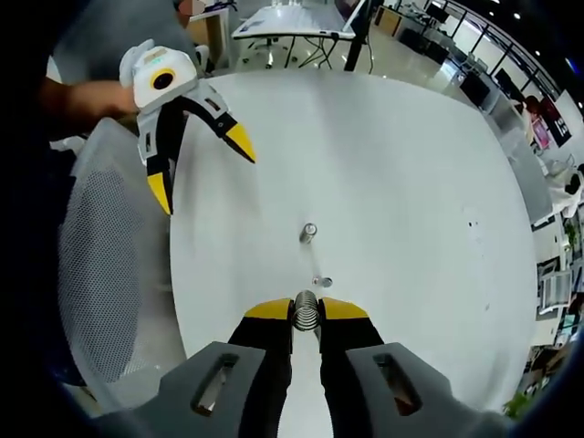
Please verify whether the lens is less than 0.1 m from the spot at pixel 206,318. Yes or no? no
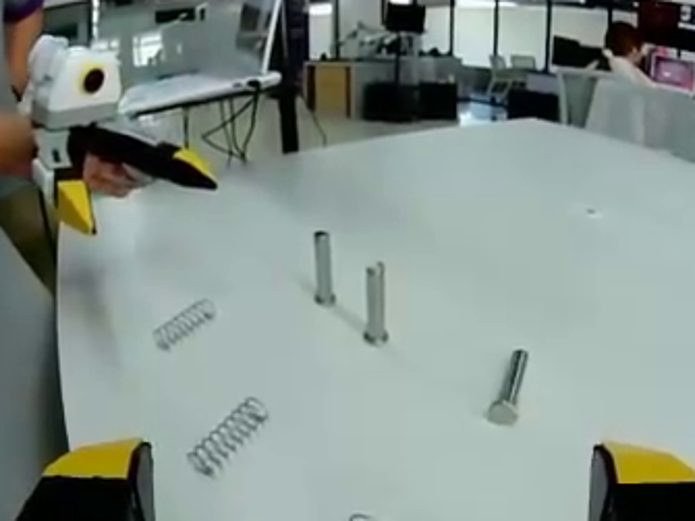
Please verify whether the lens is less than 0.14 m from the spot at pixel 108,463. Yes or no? yes
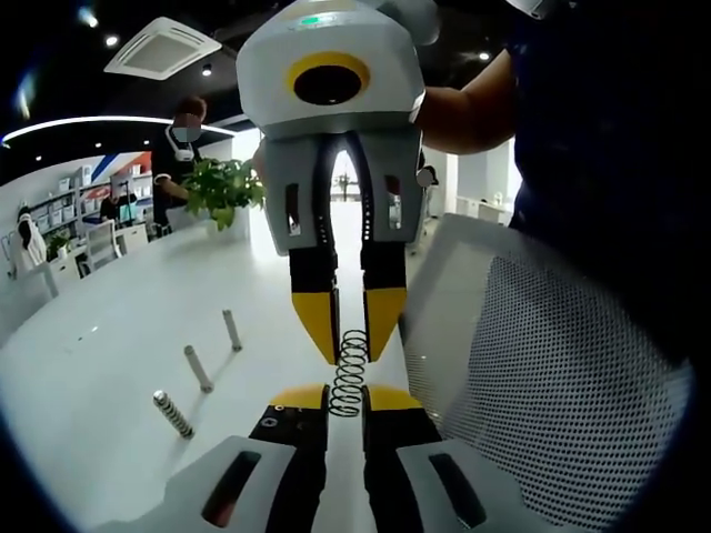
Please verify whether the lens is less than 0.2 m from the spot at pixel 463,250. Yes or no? no
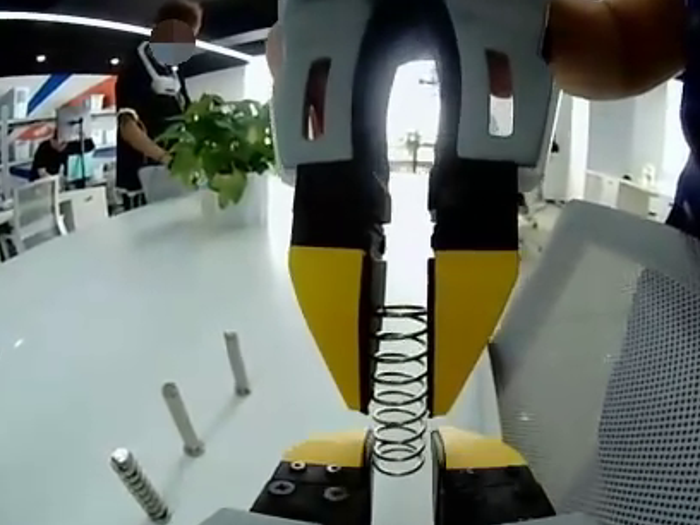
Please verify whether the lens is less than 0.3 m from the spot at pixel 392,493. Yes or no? yes
